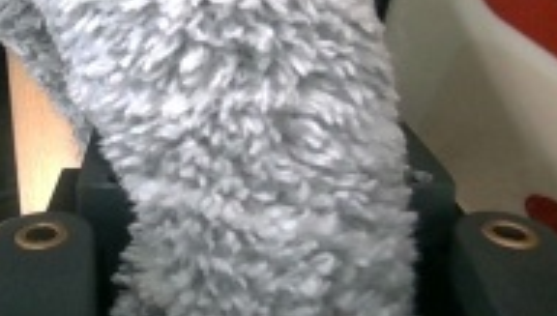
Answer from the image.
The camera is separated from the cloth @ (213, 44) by 69 mm.
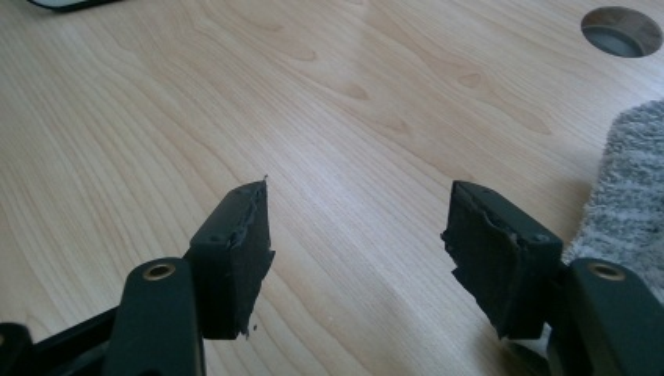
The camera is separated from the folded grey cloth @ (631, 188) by 145 mm.
